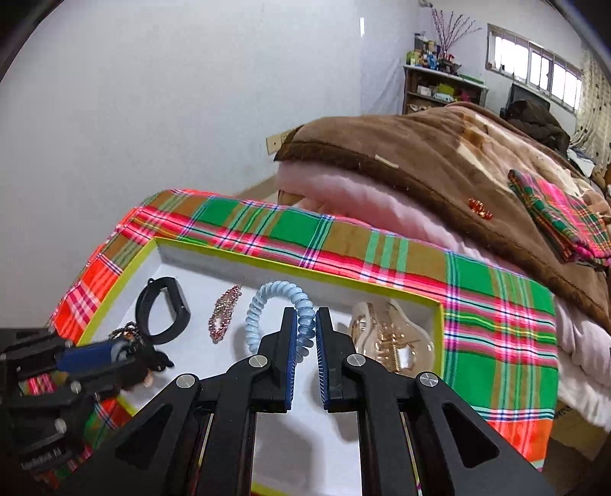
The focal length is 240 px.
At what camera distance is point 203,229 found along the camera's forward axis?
268 mm

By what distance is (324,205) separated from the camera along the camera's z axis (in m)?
0.376

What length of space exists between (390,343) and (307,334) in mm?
47

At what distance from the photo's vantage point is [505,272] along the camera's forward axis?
0.189 meters

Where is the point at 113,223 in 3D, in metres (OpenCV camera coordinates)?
(-0.727, -0.125, 0.677)

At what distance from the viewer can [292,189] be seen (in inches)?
16.56

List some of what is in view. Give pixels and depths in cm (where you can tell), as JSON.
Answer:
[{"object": "brown blanket", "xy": [420, 153], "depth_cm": 35.1}, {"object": "pale blue coil band", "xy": [279, 298]}, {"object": "plaid cloth", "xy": [497, 317], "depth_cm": 15.9}]

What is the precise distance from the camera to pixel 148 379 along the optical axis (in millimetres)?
108

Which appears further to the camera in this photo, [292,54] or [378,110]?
[378,110]

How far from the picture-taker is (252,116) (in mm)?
893

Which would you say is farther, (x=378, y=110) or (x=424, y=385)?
(x=378, y=110)

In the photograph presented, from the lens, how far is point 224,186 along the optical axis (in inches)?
39.26

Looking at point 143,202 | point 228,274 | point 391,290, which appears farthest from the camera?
point 143,202

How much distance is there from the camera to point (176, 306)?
174mm

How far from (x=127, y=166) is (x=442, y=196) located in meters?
0.922

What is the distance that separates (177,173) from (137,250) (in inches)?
27.22

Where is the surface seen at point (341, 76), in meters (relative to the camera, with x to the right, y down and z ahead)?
(0.219, -1.058, 1.074)

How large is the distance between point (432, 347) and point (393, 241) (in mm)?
135
